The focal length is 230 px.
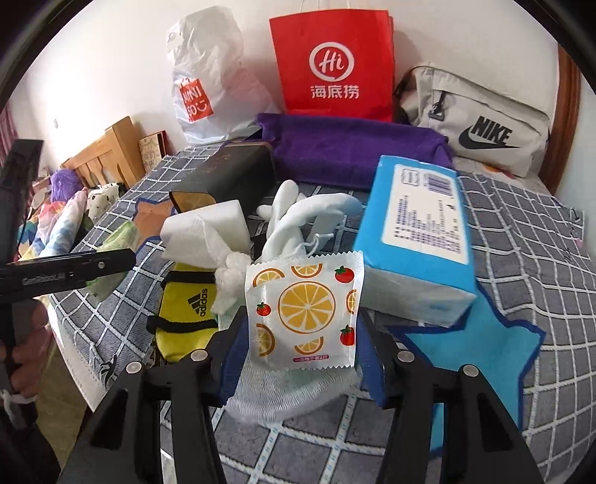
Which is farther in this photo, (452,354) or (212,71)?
(212,71)

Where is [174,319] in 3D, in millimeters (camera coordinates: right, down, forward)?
(-103, 53, 159)

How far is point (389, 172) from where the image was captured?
199 mm

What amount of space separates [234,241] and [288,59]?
0.399 metres

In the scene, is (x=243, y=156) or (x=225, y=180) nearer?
(x=225, y=180)

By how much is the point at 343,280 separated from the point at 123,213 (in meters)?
0.418

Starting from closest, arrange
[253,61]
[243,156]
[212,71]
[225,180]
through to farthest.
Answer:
[225,180] < [243,156] < [212,71] < [253,61]

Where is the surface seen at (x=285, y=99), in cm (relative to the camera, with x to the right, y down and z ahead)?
(-3.8, -33.0, 41.2)

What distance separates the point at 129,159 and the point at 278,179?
2.716ft

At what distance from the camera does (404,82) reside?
0.350m

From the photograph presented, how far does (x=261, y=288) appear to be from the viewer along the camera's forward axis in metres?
0.115

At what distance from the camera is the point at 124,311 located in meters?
0.191

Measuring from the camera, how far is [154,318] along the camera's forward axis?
0.149 meters

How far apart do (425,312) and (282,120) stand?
0.450 metres

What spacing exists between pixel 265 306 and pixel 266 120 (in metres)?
0.423

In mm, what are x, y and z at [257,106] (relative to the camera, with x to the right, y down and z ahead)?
(-95, -310, 405)

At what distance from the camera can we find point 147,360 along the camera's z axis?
0.154 meters

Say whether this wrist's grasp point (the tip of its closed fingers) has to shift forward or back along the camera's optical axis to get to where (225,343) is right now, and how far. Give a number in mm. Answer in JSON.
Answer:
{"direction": "back", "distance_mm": 46}

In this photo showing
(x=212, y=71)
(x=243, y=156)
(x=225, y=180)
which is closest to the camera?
(x=225, y=180)

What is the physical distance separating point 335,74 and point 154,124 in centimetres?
73.2

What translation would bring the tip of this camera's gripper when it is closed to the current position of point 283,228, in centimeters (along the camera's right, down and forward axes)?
(-1.6, -5.5, 4.1)

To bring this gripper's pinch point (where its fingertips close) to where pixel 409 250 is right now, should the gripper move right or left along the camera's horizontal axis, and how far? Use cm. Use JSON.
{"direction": "right", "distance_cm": 6.8}

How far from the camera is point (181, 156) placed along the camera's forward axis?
0.447m

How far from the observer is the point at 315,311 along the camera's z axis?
0.364ft

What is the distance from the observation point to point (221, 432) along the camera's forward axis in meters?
0.118

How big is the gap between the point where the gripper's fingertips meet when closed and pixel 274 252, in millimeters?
58

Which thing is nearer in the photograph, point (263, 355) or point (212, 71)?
point (263, 355)
